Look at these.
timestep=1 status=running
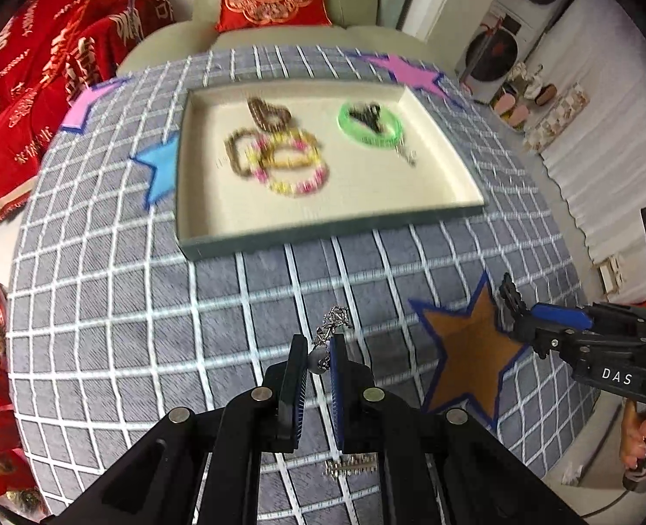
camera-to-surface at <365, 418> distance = 6.7 centimetres
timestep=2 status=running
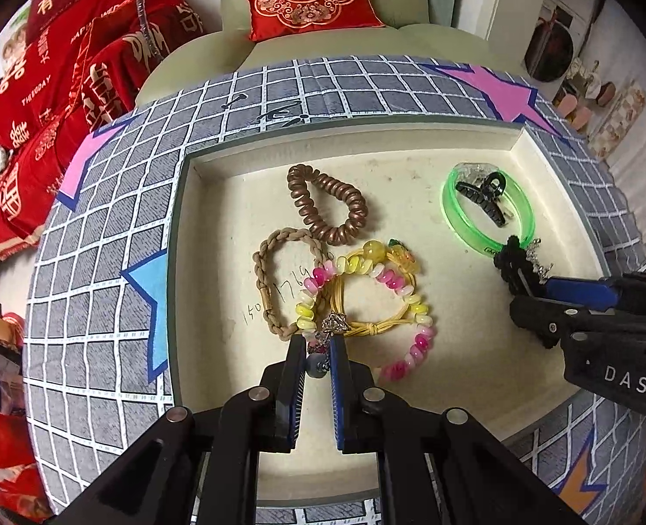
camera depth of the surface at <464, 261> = 15.4 centimetres
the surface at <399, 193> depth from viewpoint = 17.6 centimetres
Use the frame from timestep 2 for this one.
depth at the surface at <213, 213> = 17.4 centimetres
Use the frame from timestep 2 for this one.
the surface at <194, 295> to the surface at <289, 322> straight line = 5.9 centimetres
